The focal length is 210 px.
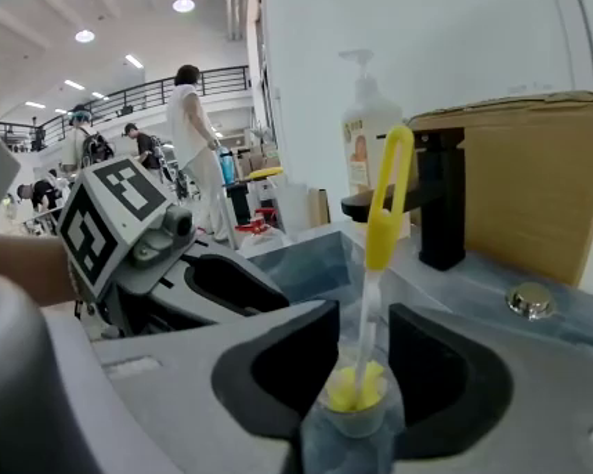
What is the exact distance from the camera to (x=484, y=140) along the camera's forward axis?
6.78 inches

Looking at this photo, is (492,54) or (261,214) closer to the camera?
(492,54)

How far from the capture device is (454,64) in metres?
0.191

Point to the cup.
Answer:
[358, 398]

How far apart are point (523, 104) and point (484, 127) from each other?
0.060 meters

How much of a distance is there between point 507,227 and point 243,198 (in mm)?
1297

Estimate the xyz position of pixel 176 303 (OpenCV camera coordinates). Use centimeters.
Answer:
(-8.8, 4.9, 15.1)

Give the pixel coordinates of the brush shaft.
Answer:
(369,310)

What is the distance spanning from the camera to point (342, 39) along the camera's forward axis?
475 mm

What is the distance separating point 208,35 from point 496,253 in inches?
266.22

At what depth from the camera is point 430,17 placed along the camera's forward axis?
185 millimetres

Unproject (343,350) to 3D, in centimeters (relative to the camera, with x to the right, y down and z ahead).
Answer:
(6.7, 18.5, 31.9)

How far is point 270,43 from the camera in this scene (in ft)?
5.304

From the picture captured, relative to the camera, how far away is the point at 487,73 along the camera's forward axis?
149 mm

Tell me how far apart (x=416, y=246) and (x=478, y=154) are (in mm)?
166

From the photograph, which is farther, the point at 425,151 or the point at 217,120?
the point at 217,120

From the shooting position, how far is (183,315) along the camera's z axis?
0.153 metres

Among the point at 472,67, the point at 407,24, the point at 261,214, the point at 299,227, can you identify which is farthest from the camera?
the point at 299,227

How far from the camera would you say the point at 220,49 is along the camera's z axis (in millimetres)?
4062
